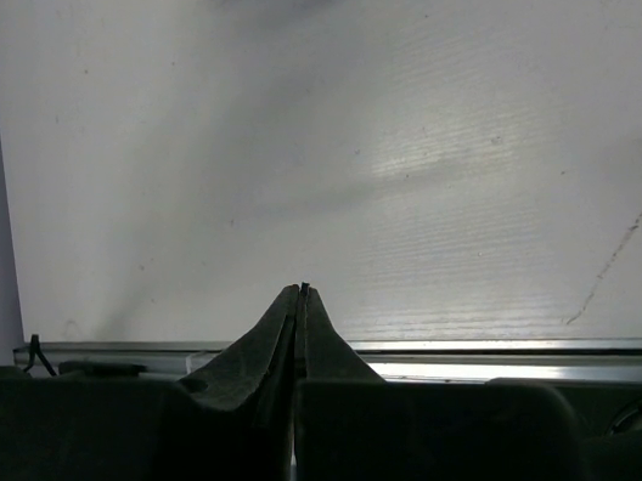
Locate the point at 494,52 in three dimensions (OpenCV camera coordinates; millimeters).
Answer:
(102, -110, 280)

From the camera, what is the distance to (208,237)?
18.05 inches

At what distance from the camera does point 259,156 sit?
40.8cm

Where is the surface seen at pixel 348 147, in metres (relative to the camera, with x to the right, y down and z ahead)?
(0.020, -0.068, 0.350)

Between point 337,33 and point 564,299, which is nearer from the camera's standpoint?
point 564,299

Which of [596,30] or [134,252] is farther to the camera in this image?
[134,252]

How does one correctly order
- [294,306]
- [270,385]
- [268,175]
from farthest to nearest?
[268,175]
[294,306]
[270,385]

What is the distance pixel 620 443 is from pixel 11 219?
886 mm

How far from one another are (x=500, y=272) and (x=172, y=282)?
342 millimetres

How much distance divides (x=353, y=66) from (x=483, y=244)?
0.16m

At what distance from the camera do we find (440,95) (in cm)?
30.3

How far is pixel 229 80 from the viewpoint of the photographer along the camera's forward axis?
0.43 meters

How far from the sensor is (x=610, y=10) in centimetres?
24.2

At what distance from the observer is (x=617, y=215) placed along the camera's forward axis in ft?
0.81

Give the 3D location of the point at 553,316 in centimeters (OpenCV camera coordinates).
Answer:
(13.2, 4.3, 27.0)

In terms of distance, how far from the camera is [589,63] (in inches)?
9.84

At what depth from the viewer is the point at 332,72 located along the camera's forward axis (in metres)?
0.35

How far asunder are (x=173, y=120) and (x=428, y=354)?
33.9 centimetres

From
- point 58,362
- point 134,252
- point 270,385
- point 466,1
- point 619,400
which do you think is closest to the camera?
point 270,385

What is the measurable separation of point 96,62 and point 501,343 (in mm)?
552

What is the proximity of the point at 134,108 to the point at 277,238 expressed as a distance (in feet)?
0.84

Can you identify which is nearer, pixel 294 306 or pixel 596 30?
pixel 294 306

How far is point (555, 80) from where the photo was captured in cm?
26.1
